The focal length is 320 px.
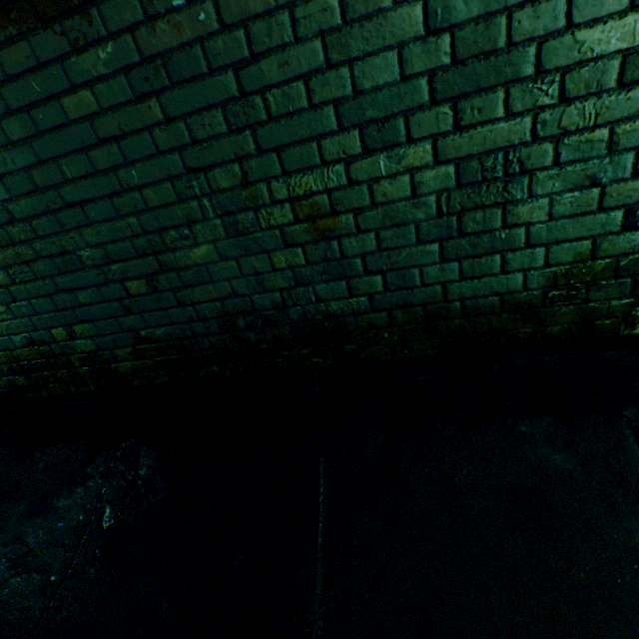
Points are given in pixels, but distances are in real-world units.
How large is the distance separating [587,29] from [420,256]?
0.79 metres

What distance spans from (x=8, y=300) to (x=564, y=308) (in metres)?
2.77

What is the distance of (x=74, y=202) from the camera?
4.67 feet

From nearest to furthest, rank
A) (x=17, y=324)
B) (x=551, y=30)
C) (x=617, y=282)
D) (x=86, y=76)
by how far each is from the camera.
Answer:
(x=551, y=30), (x=86, y=76), (x=617, y=282), (x=17, y=324)

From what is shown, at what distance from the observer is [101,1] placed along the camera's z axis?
1.05 metres

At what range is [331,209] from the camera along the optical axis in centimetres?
128

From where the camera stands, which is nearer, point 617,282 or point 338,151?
point 338,151

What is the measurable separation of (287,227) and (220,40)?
25.1 inches

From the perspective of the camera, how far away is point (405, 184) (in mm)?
1196

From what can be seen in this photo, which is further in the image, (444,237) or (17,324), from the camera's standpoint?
(17,324)

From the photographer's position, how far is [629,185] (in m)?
1.10

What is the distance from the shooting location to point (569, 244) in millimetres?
1214

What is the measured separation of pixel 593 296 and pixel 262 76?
151 cm

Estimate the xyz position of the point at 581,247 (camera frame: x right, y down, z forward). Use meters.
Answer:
(0.99, -0.27, 1.21)

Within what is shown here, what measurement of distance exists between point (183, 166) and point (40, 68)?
0.58 meters

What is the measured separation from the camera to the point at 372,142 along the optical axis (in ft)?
3.76

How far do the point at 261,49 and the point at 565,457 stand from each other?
6.15 ft

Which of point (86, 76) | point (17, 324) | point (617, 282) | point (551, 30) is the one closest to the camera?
point (551, 30)

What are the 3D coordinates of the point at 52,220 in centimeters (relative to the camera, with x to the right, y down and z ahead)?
(-124, -46, 148)

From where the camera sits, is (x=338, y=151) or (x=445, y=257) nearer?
(x=338, y=151)

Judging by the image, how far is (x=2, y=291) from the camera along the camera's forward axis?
1.73 metres

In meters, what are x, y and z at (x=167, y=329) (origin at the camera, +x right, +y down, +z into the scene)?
(-0.81, 0.06, 1.70)

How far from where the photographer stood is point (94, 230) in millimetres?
1476
